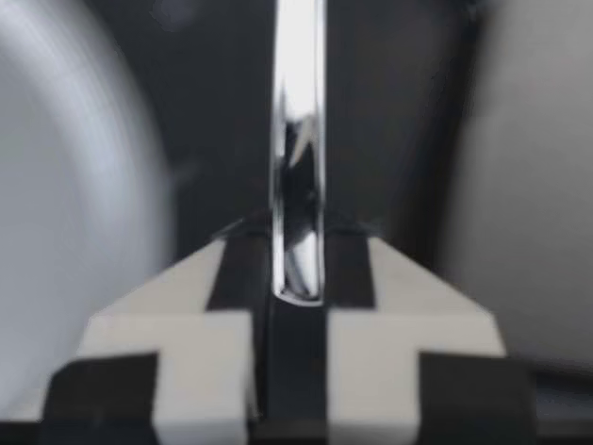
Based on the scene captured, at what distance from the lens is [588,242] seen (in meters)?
0.324

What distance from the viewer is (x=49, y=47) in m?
0.257

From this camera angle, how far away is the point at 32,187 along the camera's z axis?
0.252 metres

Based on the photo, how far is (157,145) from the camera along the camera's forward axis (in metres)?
0.304

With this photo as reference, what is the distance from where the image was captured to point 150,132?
301 millimetres

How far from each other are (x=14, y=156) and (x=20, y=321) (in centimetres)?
6.8

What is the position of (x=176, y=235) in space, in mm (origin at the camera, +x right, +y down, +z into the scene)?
(-62, 7, 309)

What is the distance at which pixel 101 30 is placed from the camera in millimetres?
285

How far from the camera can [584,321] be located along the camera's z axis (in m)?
0.319

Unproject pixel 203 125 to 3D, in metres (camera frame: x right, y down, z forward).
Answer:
(-0.050, -0.051, 0.320)

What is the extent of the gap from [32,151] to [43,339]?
3.13 inches

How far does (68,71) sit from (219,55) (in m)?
0.089

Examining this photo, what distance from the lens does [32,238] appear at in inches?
9.90

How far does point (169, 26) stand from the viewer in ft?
1.031

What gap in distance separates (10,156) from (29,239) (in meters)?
0.035

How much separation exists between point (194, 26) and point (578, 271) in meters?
0.244

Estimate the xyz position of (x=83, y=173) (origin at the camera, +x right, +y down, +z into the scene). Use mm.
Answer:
(-95, -22, 266)
